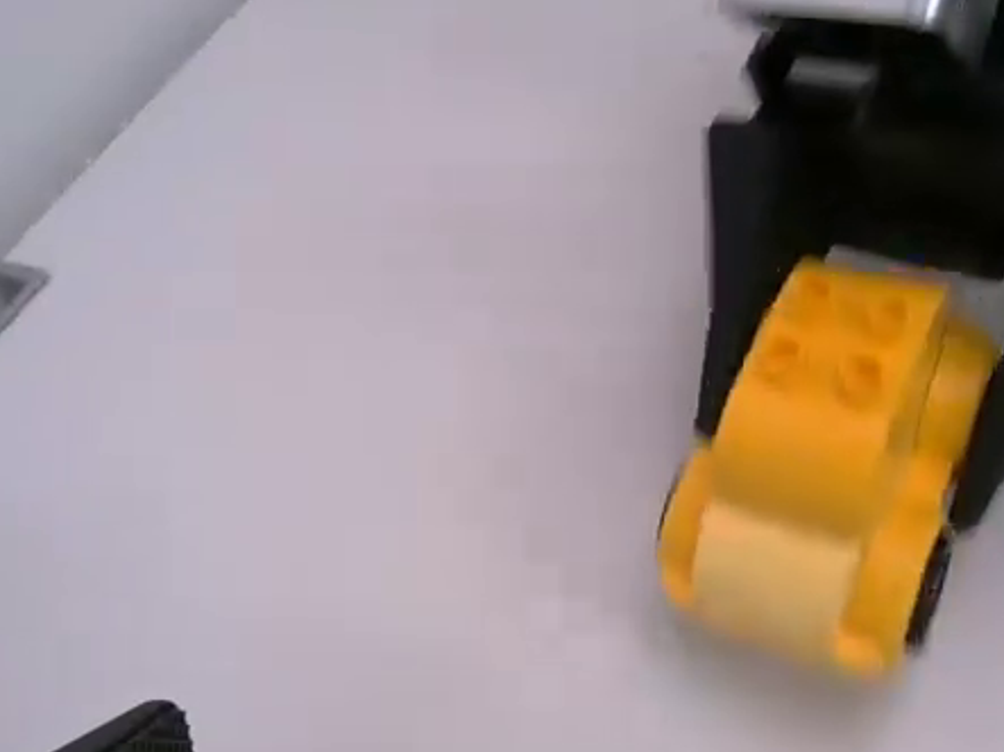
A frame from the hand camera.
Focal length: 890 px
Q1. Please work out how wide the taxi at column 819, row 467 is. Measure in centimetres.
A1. 5.1 cm

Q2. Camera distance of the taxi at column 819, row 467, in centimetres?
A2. 17.0 cm

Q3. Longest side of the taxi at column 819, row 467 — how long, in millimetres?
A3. 85 mm

